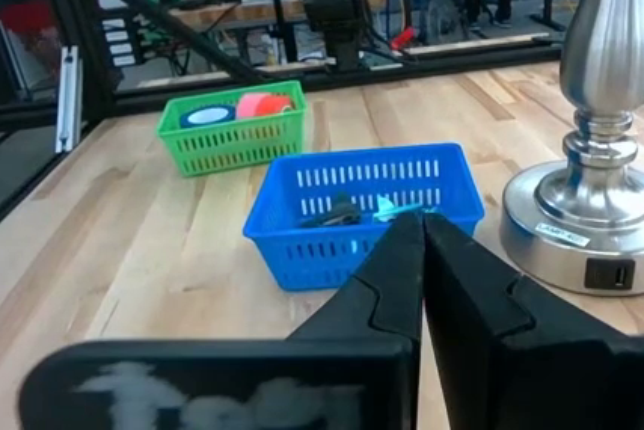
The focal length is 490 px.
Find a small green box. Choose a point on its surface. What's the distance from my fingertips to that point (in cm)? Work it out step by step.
Where the fingertips would meet: at (431, 242), depth ≈ 10.9 cm
Small green box: at (237, 144), depth ≈ 52.0 cm
Ahead = object depth − fingertip depth = 52.0 − 10.9 = 41.1 cm
Right of the fingertips ≈ -16.7 cm
Down from the fingertips ≈ -3.4 cm
Total distance = √(ahead² + right² + down²) = √(41.1² + (-16.7)² + (-3.4)²) = 44.5 cm
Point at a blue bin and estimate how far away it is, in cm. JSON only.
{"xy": [418, 174], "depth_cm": 40.7}
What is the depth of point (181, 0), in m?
1.853
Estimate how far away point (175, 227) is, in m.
0.429
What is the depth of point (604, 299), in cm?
30.8
